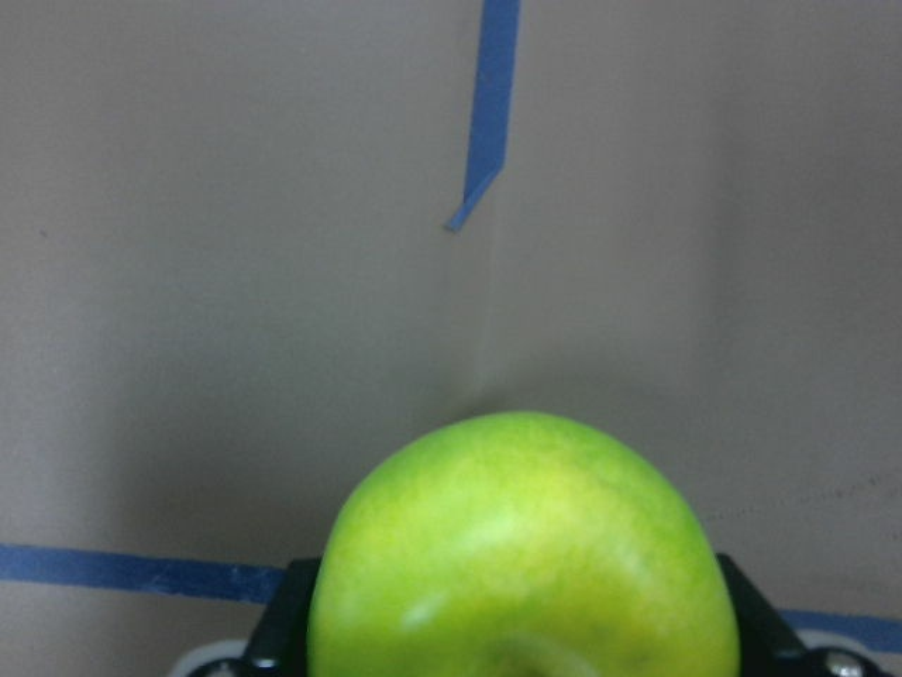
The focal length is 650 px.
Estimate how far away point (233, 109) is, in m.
0.172
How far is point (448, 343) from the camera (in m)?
0.175
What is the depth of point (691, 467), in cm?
17.6
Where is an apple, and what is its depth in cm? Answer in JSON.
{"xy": [515, 546], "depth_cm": 12.1}
